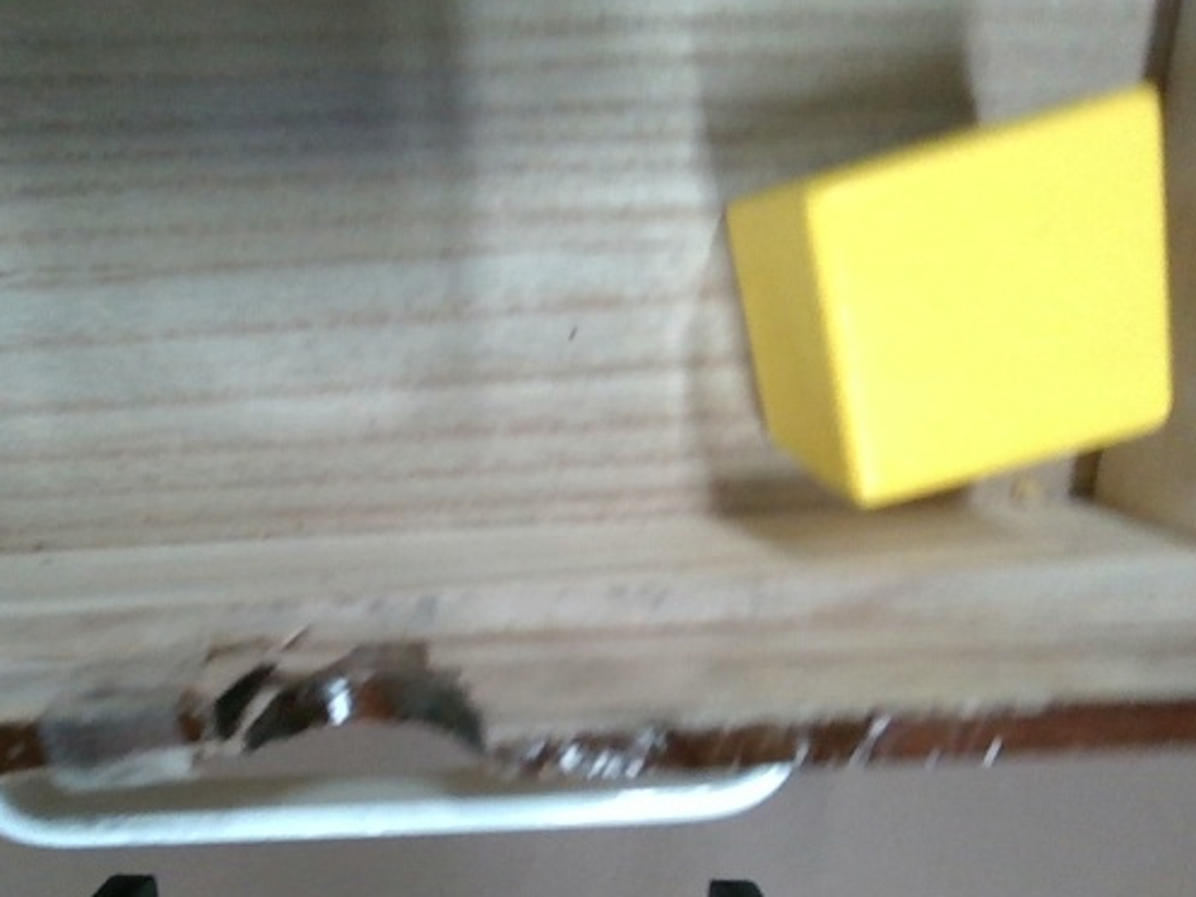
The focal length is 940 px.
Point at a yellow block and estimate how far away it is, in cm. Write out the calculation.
Pixel: (954, 296)
Edge pixels: (930, 142), (1015, 465)
Span in pixels = √((1015 - 930)² + (465 - 142)²) = 334 px
True span ≈ 4.9 cm
Depth = focal length × true span / span in pixels = 940 × 4.9 / 334 = 13.8 cm
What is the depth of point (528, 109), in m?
0.170
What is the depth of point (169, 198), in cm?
17.4
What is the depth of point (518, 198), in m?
0.175
